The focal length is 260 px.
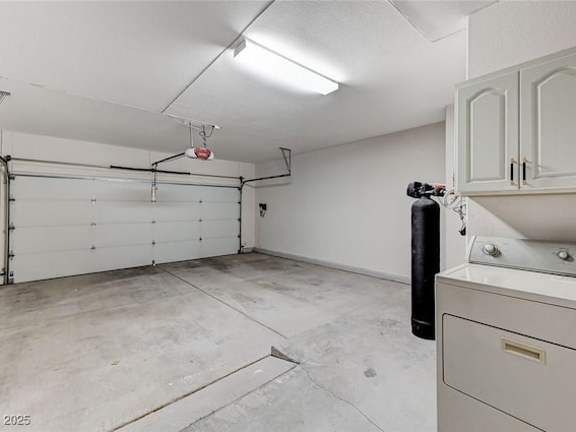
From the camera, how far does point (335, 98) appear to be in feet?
10.6

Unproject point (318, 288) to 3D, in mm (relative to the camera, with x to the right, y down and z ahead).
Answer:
(523, 1214, 4437)

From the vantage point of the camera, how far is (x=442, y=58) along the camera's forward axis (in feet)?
7.54

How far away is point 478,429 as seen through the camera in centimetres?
116

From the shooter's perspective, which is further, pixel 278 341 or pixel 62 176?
pixel 62 176

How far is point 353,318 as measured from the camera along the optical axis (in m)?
2.99

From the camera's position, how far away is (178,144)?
19.0ft

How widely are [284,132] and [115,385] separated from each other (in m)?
4.11

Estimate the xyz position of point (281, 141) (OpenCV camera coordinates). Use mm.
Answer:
(-115, -1541, 5496)

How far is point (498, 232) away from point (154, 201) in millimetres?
6741

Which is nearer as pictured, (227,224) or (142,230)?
(142,230)

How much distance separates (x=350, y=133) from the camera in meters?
4.81

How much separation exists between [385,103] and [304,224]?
3.79m

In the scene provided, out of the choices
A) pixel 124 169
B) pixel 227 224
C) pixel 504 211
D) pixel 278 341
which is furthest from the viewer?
pixel 227 224

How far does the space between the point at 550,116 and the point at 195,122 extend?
13.8 ft

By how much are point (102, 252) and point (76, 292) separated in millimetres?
1591

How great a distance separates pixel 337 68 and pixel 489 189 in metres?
1.79

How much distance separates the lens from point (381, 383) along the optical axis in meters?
1.90

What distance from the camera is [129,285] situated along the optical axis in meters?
4.80

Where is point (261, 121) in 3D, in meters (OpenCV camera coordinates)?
(-0.41, -1.48, 4.17)

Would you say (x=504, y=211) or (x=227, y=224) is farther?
(x=227, y=224)

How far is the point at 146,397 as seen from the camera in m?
1.92

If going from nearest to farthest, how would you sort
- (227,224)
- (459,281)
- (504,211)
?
(459,281), (504,211), (227,224)
